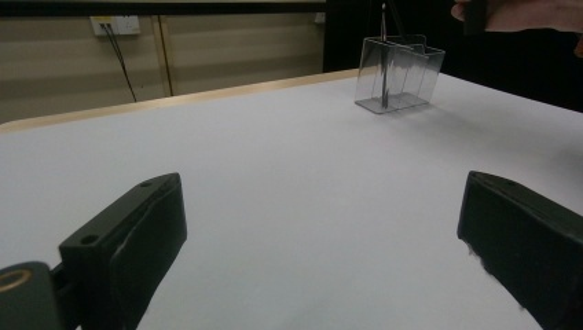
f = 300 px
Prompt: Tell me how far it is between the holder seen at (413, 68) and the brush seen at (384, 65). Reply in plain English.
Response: The vector from the holder seen at (413, 68) to the brush seen at (384, 65) has a length of 5.2 centimeters.

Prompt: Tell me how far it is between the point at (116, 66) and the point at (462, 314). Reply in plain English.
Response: The vector from the point at (116, 66) to the point at (462, 314) has a length of 149.9 centimeters.

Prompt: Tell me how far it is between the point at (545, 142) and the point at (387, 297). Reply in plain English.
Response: The vector from the point at (545, 142) to the point at (387, 297) has a length of 37.2 centimeters.

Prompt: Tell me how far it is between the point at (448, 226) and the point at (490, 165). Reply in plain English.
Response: The vector from the point at (448, 226) to the point at (490, 165) has a length of 14.1 centimeters.

